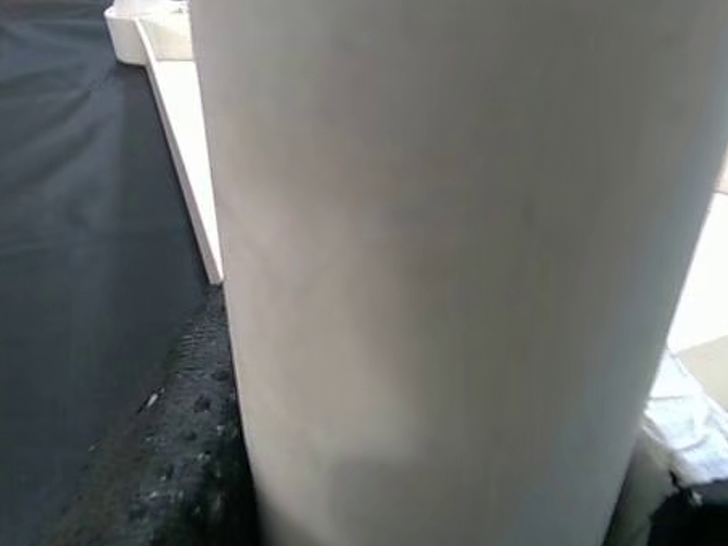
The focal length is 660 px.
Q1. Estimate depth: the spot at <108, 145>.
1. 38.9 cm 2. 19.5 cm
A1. 1

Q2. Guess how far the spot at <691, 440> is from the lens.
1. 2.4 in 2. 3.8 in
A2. 1

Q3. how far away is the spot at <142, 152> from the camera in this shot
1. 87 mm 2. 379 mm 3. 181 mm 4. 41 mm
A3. 2

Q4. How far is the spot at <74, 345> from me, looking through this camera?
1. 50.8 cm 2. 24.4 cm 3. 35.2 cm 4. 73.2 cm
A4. 2

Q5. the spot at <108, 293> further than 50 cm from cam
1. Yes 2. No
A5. 2

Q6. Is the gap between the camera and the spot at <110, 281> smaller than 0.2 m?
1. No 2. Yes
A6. 1

